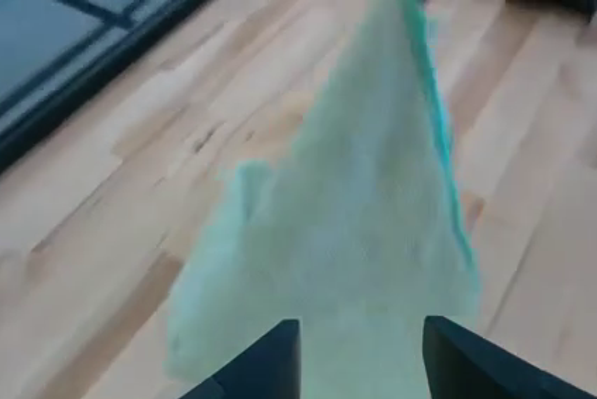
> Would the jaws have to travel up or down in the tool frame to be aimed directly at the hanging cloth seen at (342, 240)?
Down.
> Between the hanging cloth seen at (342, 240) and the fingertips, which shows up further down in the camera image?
The fingertips.
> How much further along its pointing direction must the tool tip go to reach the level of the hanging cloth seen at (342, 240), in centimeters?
25.3 centimeters.
